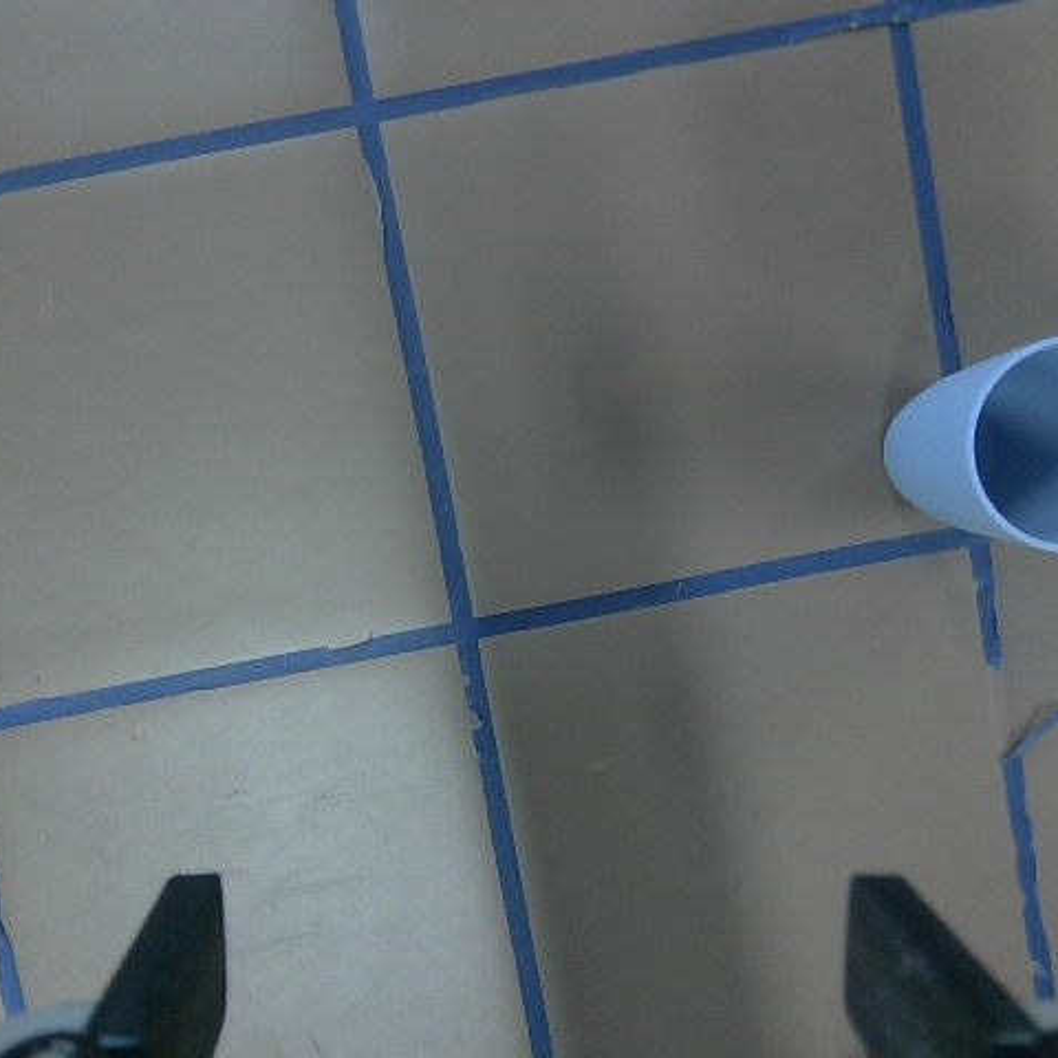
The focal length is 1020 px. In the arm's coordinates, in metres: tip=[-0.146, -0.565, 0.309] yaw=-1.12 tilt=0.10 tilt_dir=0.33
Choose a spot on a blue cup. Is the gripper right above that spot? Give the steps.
Blue cup: at (1023, 450)
Spot straight below the gripper: (473, 649)
Offset right in the image ≈ 0.248 m
Offset up in the image ≈ 0.086 m
Image right, in the arm's axes = (cos(yaw), sin(yaw)) = (cos(-1.12), sin(-1.12)) = (0.436, -0.900)
Image up, in the arm's axes = (-sin(yaw), cos(yaw)) = (0.900, 0.436)
Move = offset right × image right + offset up × image up = 0.248 × (0.436, -0.900) + 0.086 × (0.900, 0.436) = (0.186, -0.186) m
New position = tip + move = (-0.146, -0.565) + (0.186, -0.186) = (0.040, -0.751) m
Length of the move = √(0.186² + (-0.186)²) = 0.263 m
Lined up (within 0.02 m)? 0.263 ≥ 0.02, so no
